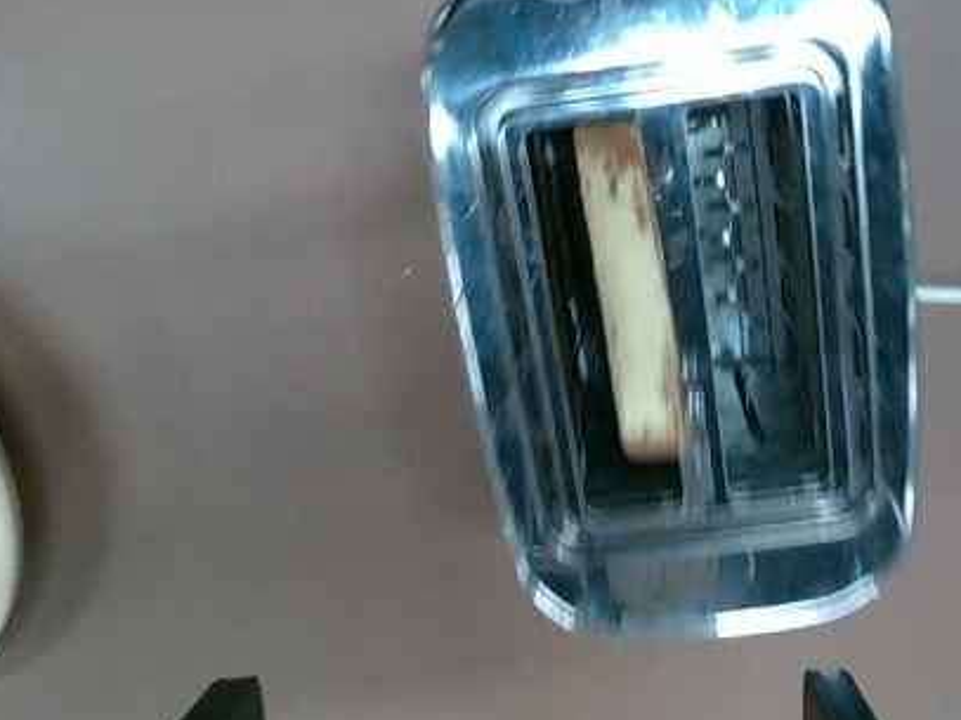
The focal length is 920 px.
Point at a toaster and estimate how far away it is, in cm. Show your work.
Position in the image: (664, 260)
Edges: (455, 301), (910, 248)
Size in the image = sqrt((910 - 455)^2 + (301 - 248)^2) = 458 px
Physical size ≈ 15.2 cm
Distance from the camera = focal length * physical size / size in the image = 920 * 15.2 / 458 = 30.5 cm
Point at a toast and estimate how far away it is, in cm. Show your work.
Position in the image: (629, 289)
Edges: (605, 122), (660, 462)
Size in the image = sqrt((660 - 605)^2 + (462 - 122)^2) = 344 px
Physical size ≈ 11.5 cm
Distance from the camera = focal length * physical size / size in the image = 920 * 11.5 / 344 = 30.8 cm
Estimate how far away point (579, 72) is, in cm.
27.8
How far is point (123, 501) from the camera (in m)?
0.54
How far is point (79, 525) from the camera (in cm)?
54.7
